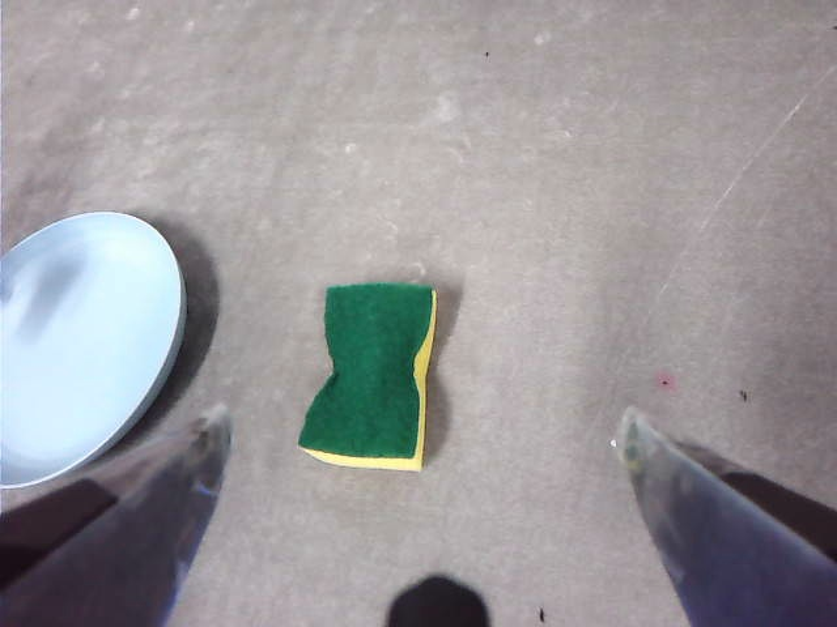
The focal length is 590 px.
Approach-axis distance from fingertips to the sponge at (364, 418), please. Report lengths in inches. 6.1 in
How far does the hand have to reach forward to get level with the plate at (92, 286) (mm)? 296 mm
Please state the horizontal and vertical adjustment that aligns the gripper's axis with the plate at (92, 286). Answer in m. left by 0.245 m, down by 0.067 m
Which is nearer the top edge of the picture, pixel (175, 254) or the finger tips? pixel (175, 254)
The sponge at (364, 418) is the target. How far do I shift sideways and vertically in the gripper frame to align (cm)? left by 3.4 cm, down by 9.4 cm
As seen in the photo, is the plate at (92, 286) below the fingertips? no
